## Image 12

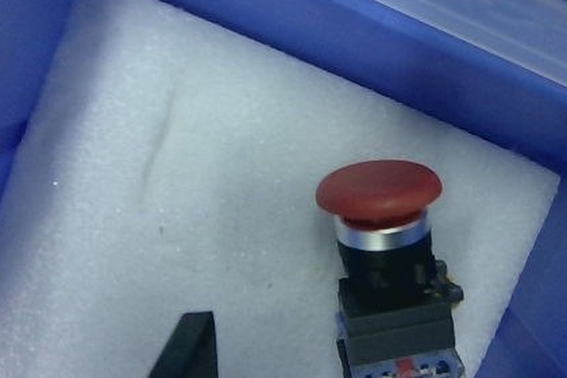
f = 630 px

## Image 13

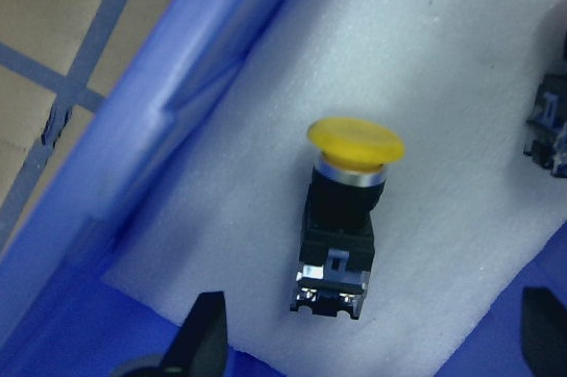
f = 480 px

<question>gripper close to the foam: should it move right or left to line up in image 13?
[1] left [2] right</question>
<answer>2</answer>
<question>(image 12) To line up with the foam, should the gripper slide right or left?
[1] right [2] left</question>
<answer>2</answer>
